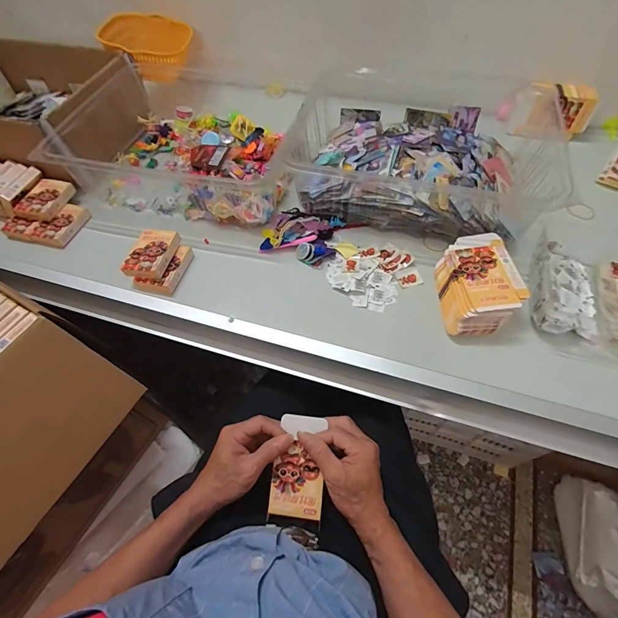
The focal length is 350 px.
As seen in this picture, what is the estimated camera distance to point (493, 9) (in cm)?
88.4

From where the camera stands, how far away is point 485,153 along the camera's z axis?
656mm

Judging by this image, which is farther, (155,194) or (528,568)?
(528,568)

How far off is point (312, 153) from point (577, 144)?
590 mm

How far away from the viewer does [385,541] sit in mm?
390

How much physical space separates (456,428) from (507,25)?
104.9 centimetres

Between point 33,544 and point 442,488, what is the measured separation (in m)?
0.96

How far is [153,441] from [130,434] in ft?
0.42

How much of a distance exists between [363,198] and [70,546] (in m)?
0.88

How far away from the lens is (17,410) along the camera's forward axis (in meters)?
0.43

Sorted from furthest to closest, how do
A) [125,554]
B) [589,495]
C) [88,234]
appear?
[589,495] → [88,234] → [125,554]

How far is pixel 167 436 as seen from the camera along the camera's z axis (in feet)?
2.75

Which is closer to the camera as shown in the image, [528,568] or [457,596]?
[457,596]

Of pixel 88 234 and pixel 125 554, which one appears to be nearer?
pixel 125 554

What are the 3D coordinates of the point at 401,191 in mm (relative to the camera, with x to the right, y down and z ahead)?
(154, -196, 584)

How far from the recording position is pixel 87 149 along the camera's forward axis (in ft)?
2.38

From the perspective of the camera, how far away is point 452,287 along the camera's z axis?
529 millimetres

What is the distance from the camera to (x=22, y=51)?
78.4 cm

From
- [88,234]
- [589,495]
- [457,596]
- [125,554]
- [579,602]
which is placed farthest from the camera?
[589,495]

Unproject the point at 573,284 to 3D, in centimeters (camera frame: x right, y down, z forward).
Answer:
(41.9, -3.9, 55.6)

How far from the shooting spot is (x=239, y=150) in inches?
29.85

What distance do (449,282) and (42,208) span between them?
2.385ft

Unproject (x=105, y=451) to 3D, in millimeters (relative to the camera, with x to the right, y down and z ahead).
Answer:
(-395, 278, 683)
